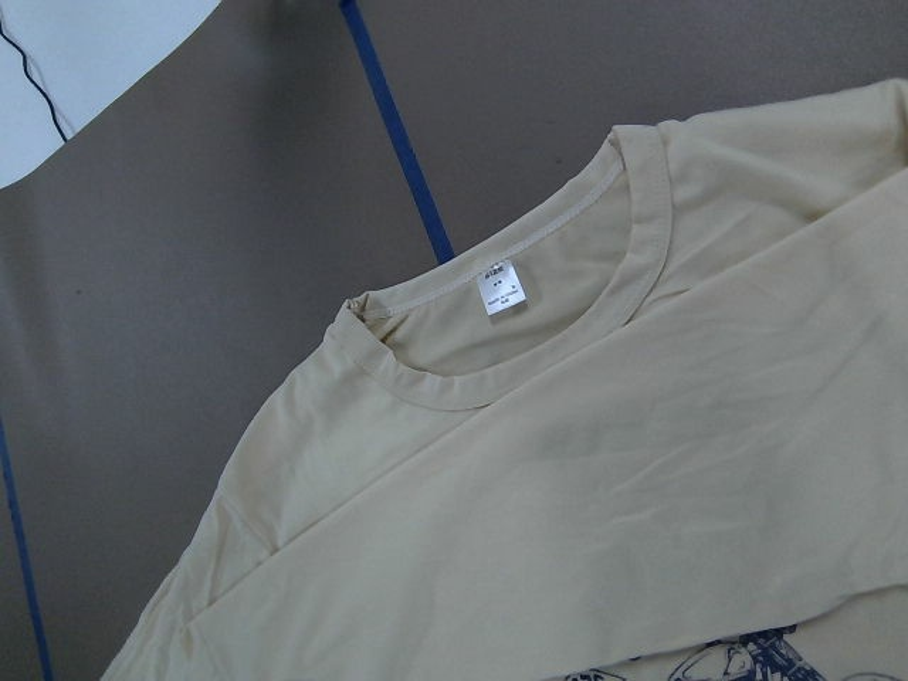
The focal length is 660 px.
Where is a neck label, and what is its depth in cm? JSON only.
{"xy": [504, 288], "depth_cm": 33.1}
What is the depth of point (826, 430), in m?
0.266
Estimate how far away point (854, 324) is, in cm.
26.3
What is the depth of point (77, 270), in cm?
48.5
